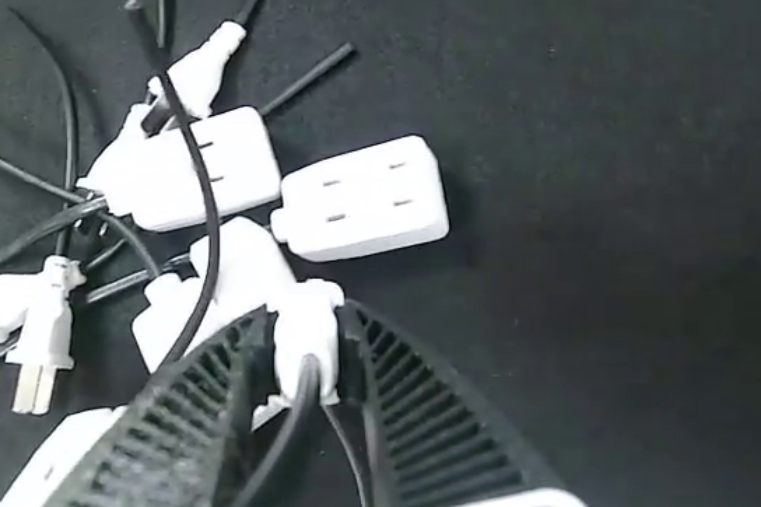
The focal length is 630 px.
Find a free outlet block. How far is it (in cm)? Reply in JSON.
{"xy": [360, 209], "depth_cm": 19.1}
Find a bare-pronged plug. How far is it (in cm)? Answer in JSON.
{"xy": [20, 308], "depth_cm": 22.6}
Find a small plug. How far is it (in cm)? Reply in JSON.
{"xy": [197, 76], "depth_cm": 23.1}
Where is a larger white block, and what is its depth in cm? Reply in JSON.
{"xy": [186, 165], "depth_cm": 20.5}
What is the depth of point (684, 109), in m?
0.198
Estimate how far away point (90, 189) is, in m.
0.232
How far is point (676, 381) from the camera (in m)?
0.179
